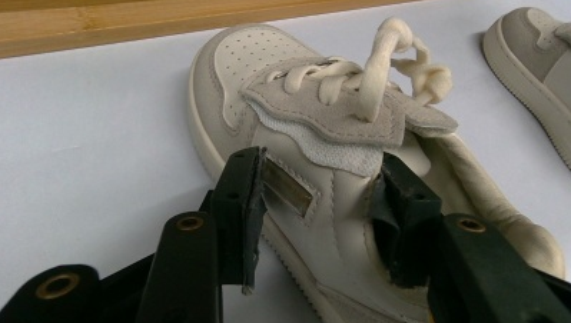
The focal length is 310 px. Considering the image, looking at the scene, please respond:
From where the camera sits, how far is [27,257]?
4.32 inches

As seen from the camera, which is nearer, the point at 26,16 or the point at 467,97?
the point at 26,16

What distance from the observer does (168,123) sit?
0.496 ft

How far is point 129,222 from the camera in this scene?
12.4 centimetres

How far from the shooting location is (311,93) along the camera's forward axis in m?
0.11

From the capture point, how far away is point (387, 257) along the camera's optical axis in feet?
0.27

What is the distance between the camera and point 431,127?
0.10 m

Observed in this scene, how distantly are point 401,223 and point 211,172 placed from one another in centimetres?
8.6

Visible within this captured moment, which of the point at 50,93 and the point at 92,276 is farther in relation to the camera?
the point at 50,93

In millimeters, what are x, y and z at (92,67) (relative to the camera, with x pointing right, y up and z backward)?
(-98, 48, -157)

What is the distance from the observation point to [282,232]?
0.11 m

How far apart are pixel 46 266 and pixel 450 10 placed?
0.35 meters

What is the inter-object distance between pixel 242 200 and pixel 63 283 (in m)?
0.04

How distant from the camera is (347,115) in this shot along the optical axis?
96 millimetres

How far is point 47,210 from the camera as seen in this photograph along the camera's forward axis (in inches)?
4.67

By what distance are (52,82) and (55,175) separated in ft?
0.17

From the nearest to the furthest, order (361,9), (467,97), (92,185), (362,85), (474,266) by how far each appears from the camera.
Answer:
1. (474,266)
2. (362,85)
3. (92,185)
4. (467,97)
5. (361,9)

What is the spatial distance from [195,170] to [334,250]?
3.15 inches

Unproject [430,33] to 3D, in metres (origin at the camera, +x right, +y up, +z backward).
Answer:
(0.122, 0.108, -0.258)

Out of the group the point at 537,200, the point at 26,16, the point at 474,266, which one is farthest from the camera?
the point at 537,200

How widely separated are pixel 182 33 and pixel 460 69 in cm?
20.7

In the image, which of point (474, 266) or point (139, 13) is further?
point (139, 13)

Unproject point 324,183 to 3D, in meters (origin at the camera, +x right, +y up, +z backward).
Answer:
(0.011, -0.006, -0.090)
